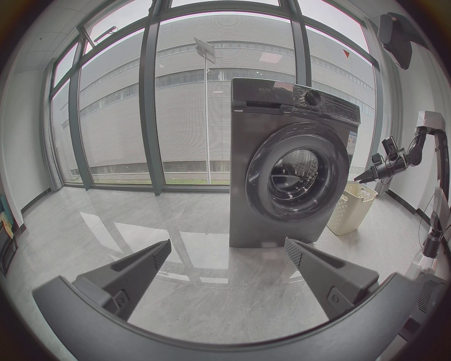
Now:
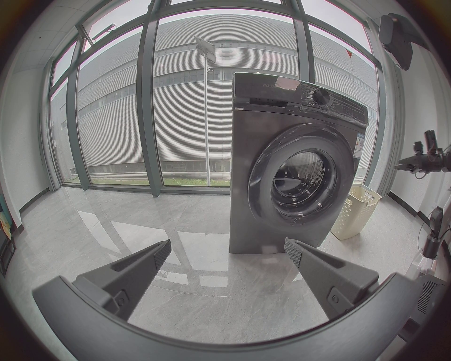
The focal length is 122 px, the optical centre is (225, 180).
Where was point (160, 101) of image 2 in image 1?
[161, 102]
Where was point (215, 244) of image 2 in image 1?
[216, 239]
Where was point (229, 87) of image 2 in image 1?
[228, 87]
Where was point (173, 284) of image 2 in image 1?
[175, 277]
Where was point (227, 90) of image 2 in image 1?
[227, 91]
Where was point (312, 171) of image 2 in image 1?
[309, 168]
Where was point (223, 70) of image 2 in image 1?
[223, 70]
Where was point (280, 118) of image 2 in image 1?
[274, 119]
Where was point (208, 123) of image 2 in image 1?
[208, 123]
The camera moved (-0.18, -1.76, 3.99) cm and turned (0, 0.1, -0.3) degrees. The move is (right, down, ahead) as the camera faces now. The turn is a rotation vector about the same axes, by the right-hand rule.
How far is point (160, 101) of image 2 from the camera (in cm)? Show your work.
Same point in image 1: (161, 102)
Lens distortion: too large to triangulate
Estimated depth ~ 95.3 cm
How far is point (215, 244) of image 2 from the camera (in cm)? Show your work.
Same point in image 1: (216, 239)
Lens distortion: too large to triangulate
Estimated depth ~ 70.9 cm
